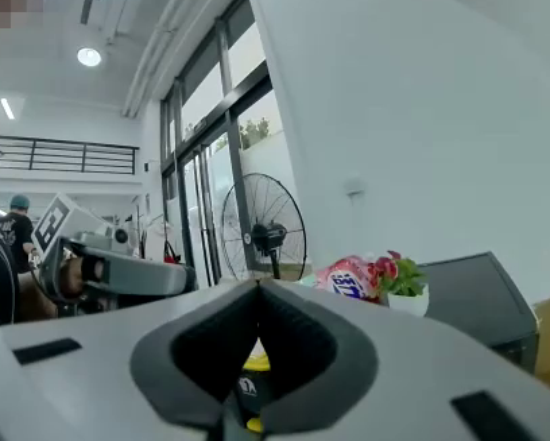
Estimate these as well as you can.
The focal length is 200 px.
I need to know if point x=165, y=216 is closer than 1.9 meters to the camera.
=> no
Guess how far point x=166, y=88 is from the lens. Answer in meters. No need to be exact.
=> Maybe 3.6 meters.
Figure out whether point x=189, y=186 or point x=239, y=47 is nearer the camera.
=> Point x=239, y=47 is closest.
